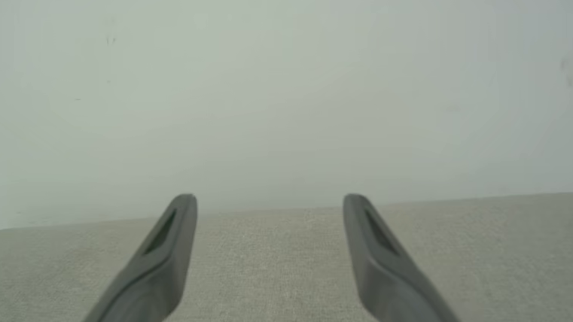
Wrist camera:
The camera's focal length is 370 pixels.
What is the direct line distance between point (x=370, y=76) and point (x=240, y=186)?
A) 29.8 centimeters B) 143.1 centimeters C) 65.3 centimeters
A)
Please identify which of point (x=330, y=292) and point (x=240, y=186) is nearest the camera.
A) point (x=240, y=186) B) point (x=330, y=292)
B)
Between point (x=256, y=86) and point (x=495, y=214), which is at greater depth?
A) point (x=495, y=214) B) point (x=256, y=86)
B)
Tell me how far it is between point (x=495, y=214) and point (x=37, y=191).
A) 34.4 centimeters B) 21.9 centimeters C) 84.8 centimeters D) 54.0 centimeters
C)
